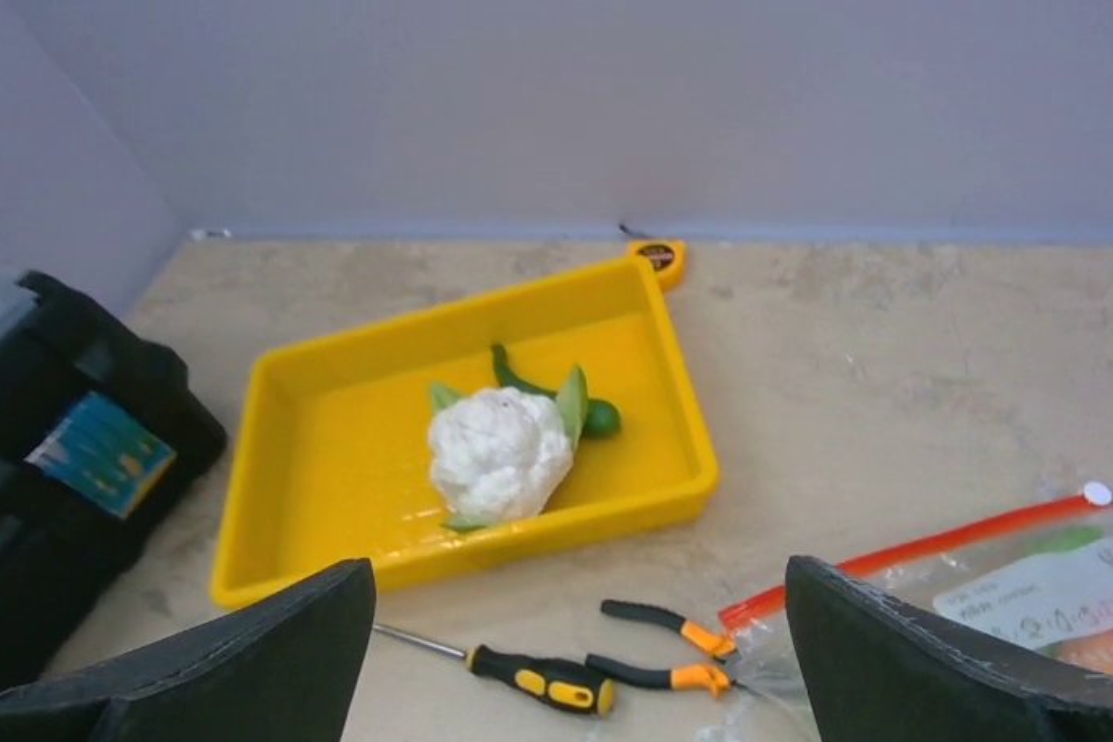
Along its longest axis, the tray measures 14.7 inches.
Of the tray and the cauliflower, the one farther from the camera is the tray.
The range from the camera to the pliers is 17.5 inches.
In this image, the depth of the bag is roughly 17.6 inches.
